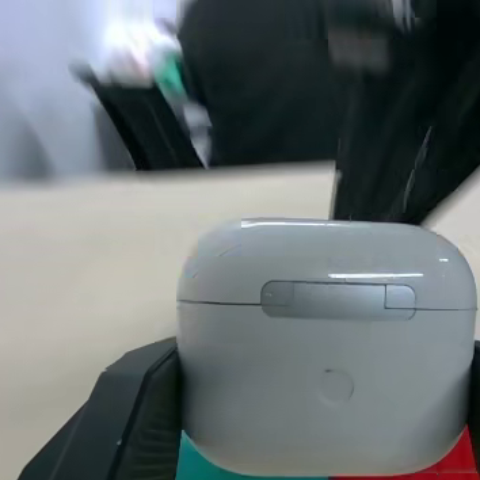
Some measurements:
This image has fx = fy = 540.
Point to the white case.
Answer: <326, 346>
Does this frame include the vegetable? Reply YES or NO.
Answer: NO
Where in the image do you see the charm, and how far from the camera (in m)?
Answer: Not in frame
